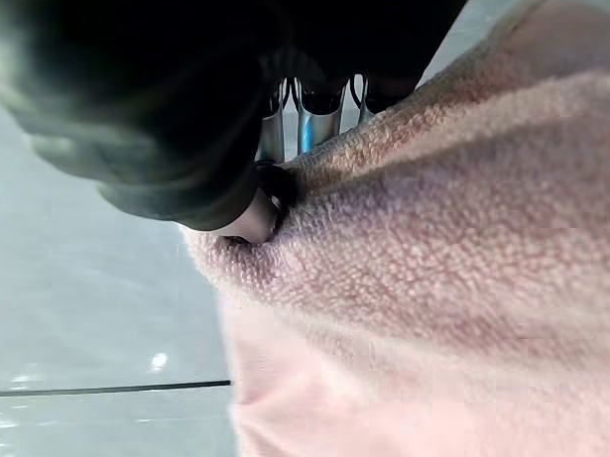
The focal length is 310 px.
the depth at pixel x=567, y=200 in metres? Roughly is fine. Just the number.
0.10
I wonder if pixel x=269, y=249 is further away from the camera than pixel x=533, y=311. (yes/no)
No.
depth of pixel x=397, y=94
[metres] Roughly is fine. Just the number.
0.10
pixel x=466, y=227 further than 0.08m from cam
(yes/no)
Yes.
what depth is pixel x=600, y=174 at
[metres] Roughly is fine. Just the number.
0.09
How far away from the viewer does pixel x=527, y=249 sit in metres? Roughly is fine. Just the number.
0.10
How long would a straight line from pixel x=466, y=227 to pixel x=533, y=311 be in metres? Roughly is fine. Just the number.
0.04
